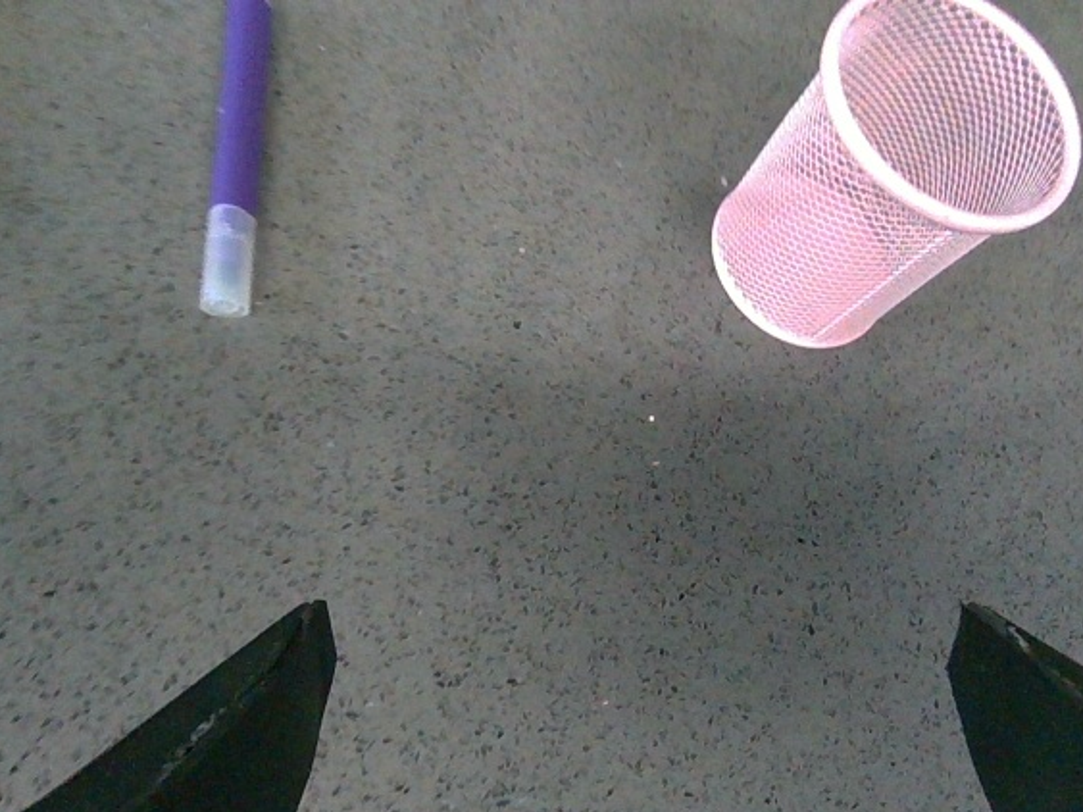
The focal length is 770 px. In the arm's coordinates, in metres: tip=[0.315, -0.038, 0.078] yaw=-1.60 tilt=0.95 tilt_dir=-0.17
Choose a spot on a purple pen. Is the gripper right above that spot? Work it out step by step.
Purple pen: pixel (247, 33)
Spot straight below the gripper: (485, 731)
Gap right in the image ≈ -0.107 m
Gap up in the image ≈ 0.236 m
Image right, in the arm's axes = (cos(yaw), sin(yaw)) = (cos(-1.60), sin(-1.60)) = (-0.029, -1.000)
Image up, in the arm's axes = (-sin(yaw), cos(yaw)) = (1.000, -0.029)
Move = gap right · image right + gap up · image up = -0.107 · (-0.029, -1.000) + 0.236 · (1.000, -0.029) = (0.239, 0.100) m
New position = tip + move = (0.315, -0.038) + (0.239, 0.100) = (0.554, 0.062) m
Distance to move = √(0.239² + 0.100²) = 0.259 m
Lined up (within 0.02 m)? 0.259 ≥ 0.02, so no
